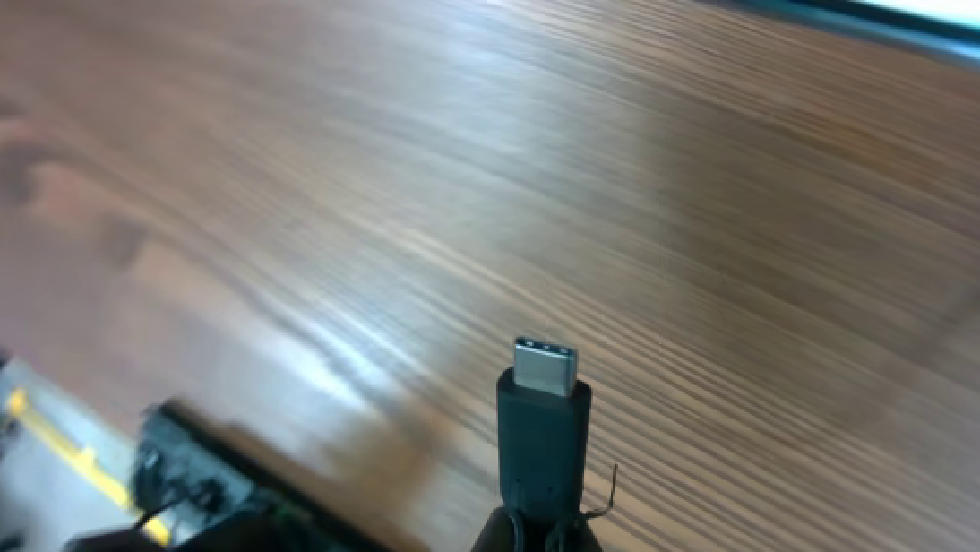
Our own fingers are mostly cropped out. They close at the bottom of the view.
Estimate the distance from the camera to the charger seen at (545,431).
Approx. 7.7 cm

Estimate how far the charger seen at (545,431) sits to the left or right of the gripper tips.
0.1 cm right

